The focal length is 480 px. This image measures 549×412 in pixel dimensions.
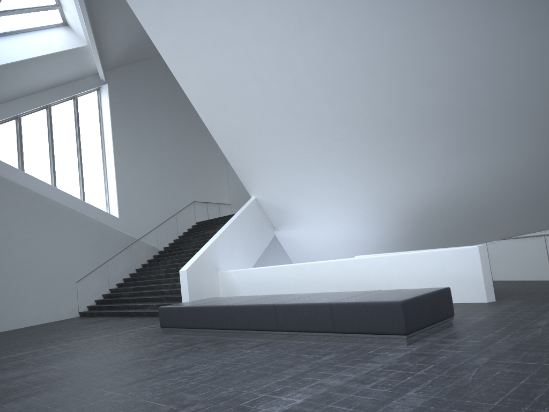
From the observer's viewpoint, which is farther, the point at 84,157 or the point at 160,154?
the point at 160,154

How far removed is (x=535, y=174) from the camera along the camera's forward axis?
10.2m

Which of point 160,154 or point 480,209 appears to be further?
point 160,154

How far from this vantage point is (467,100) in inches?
376

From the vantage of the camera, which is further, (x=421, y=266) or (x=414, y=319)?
(x=421, y=266)

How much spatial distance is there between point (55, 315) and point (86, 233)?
3301 mm

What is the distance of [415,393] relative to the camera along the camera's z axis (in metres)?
4.15

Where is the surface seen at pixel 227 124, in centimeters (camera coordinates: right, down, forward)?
(-148, -259, 1504)

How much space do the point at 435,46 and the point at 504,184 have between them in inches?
156

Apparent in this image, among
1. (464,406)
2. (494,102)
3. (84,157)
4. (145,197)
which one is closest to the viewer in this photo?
(464,406)

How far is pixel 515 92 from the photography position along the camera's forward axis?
8.84 metres

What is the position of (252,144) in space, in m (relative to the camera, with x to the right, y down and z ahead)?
(-0.72, -1.98, 15.30)

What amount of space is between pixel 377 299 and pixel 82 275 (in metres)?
14.2

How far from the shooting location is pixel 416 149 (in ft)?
37.8

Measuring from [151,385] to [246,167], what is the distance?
38.5ft

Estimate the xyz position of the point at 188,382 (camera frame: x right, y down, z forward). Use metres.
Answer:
(-0.99, 2.04, 5.50)

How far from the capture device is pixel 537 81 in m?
8.44

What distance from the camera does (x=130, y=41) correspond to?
19964 millimetres

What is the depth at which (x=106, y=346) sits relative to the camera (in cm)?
916

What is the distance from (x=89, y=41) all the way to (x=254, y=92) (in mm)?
7579

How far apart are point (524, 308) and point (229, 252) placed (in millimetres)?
9567

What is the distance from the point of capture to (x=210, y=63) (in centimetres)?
1290

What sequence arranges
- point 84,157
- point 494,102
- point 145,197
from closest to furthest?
point 494,102 → point 84,157 → point 145,197
